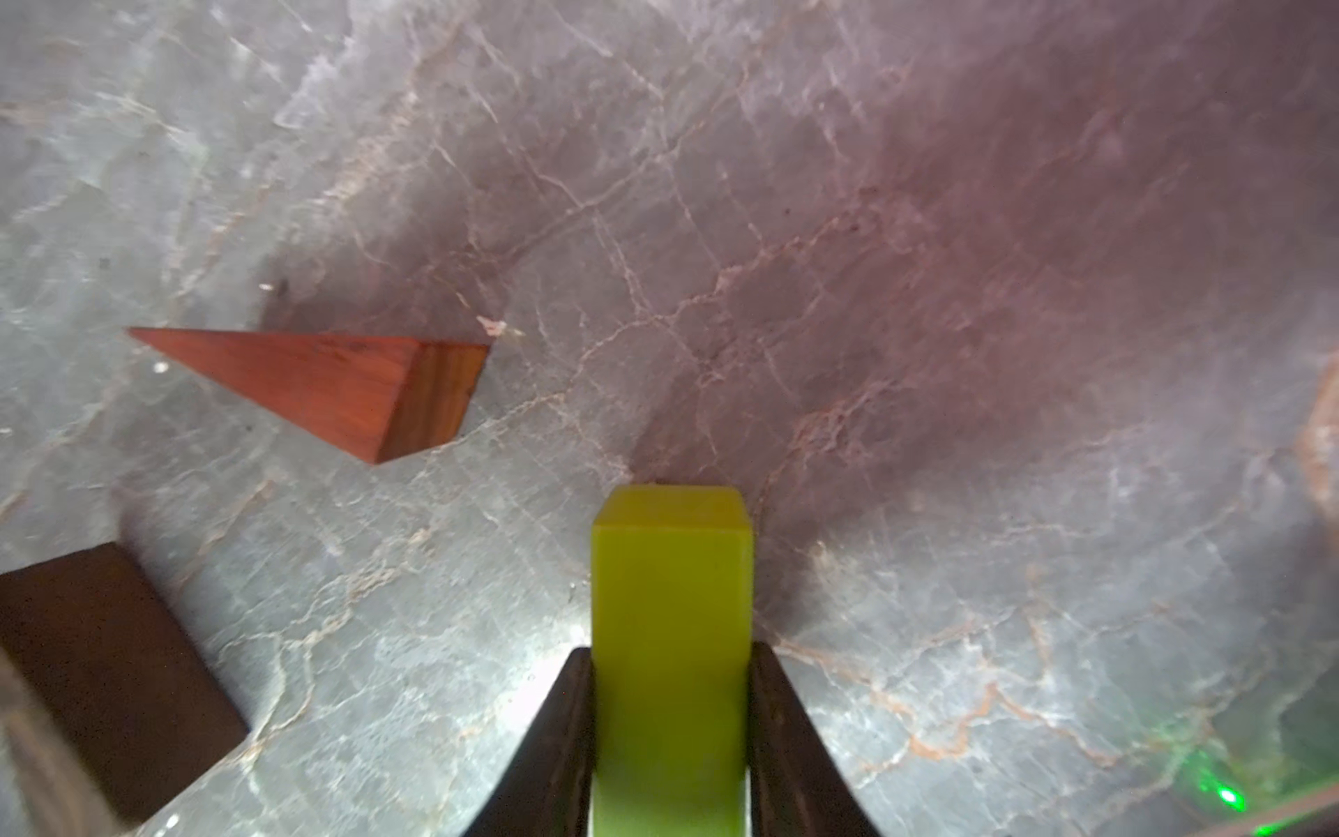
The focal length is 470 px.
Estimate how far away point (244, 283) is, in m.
0.125
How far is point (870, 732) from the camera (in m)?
0.119
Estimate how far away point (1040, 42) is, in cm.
10.4
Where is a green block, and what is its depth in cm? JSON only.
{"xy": [671, 538], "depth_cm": 8.5}
